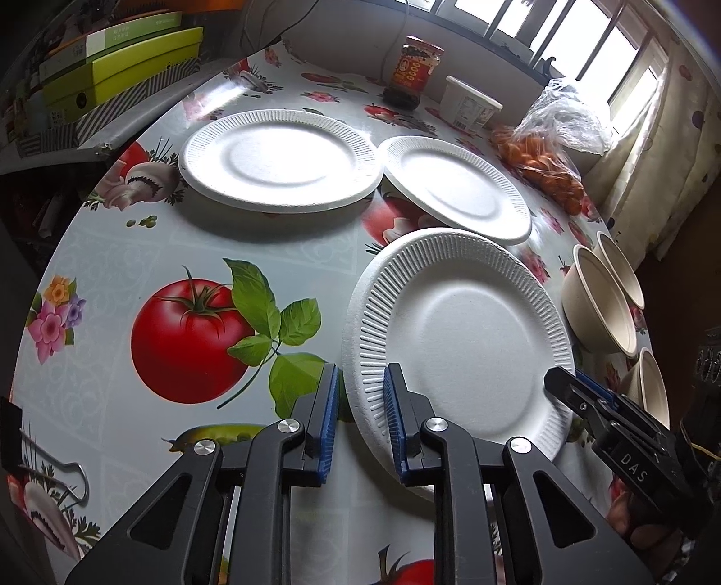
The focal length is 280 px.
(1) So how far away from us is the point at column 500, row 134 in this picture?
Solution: 421mm
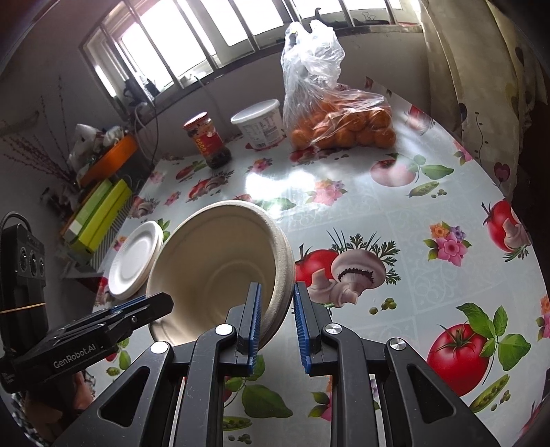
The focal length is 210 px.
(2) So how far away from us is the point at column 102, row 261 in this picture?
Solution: 493mm
